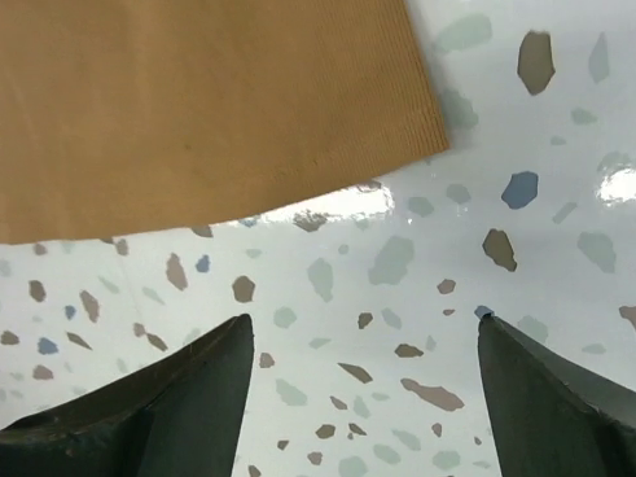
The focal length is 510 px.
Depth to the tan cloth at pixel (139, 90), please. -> 222 millimeters
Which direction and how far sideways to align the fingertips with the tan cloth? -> 100 millimeters to the left
